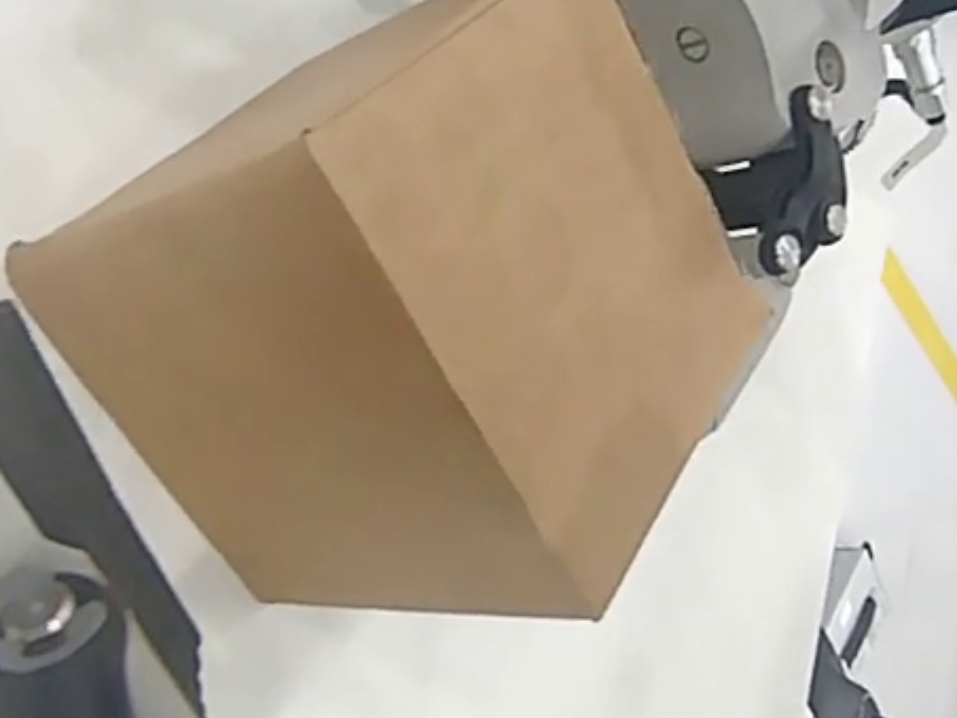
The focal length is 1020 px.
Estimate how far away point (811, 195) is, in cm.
23.1
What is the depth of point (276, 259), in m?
0.131
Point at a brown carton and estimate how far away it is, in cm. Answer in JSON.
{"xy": [422, 327], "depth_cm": 12.9}
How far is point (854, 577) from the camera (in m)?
1.597
